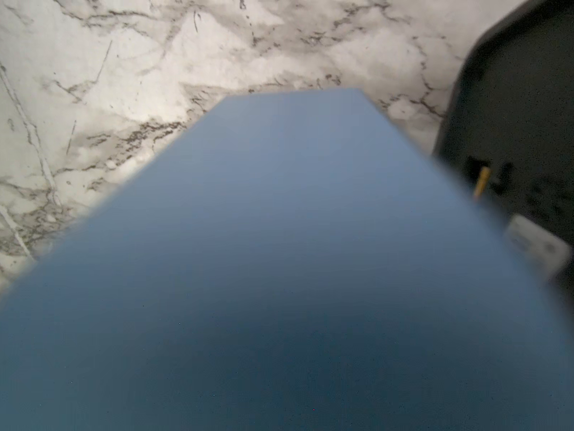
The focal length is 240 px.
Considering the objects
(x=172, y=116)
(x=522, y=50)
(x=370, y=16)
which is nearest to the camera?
(x=522, y=50)

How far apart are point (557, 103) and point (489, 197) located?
2.9 centimetres

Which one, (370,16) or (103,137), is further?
(103,137)

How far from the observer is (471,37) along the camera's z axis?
111mm

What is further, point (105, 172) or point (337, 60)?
point (105, 172)

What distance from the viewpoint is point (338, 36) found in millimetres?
120

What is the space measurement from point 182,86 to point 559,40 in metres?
0.153

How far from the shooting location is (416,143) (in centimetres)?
12.8

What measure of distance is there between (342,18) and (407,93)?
0.157ft

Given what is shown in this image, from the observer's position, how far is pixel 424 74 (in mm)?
118

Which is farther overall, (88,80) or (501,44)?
(88,80)

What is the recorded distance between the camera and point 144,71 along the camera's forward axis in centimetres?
13.6

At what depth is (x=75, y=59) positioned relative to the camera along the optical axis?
13.9 centimetres

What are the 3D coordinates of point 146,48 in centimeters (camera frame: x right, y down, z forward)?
(-7.6, -8.5, 13.3)

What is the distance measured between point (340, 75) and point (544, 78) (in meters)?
0.082

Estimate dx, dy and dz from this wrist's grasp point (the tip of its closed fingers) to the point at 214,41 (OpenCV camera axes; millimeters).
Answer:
(-43, -135, 31)

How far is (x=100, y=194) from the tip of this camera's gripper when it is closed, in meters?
0.150

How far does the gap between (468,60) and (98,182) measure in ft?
0.692

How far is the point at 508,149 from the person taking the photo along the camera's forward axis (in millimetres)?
72

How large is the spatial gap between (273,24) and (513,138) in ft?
0.379

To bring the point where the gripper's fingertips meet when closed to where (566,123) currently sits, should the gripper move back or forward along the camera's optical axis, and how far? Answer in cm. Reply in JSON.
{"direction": "back", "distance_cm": 4.2}

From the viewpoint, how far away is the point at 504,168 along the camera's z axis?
0.072 metres

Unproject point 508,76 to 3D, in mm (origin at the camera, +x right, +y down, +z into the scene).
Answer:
(75, -44, 77)

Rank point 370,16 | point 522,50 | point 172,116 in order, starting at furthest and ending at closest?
point 172,116
point 370,16
point 522,50

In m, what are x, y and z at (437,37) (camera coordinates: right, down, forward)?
(0.075, -0.082, 0.114)

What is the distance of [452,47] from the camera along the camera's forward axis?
114mm

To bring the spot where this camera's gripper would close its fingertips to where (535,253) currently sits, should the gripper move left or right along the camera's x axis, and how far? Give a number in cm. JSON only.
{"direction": "right", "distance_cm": 5.7}
